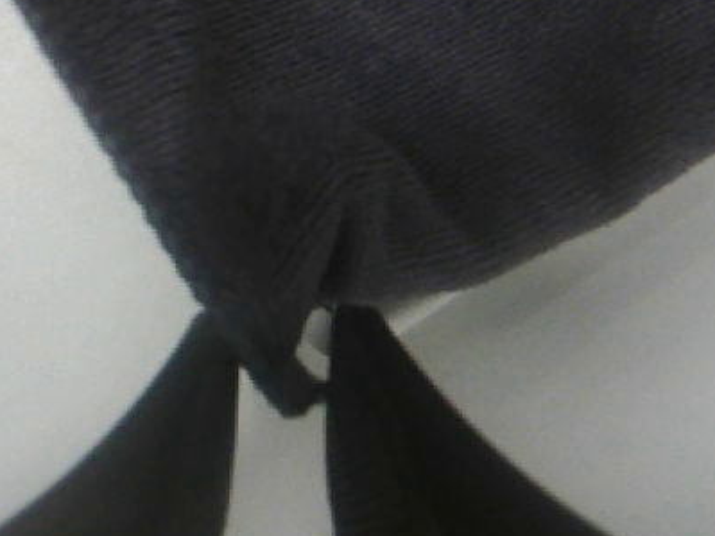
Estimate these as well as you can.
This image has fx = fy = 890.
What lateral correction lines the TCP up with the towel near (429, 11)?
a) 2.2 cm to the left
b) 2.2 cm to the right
b)
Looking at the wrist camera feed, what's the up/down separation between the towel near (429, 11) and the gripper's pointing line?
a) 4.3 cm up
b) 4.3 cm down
a)
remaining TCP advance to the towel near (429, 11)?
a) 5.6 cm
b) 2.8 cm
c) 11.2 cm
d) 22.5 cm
b)
